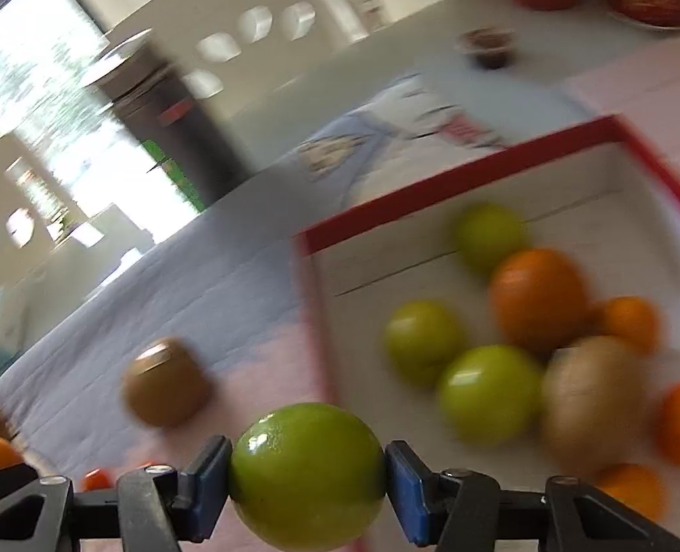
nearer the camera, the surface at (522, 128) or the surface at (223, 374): the surface at (223, 374)
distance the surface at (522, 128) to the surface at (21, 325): 23.9 inches
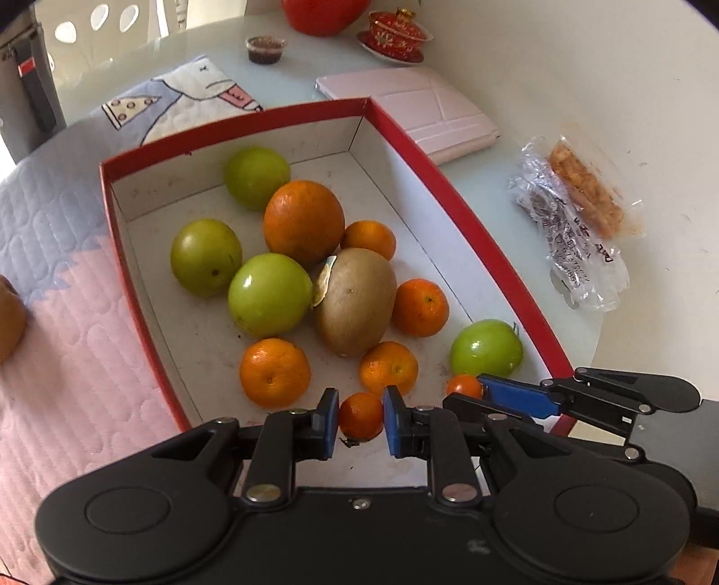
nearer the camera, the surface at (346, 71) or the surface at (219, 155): the surface at (219, 155)
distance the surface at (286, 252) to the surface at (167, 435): 5.4 inches
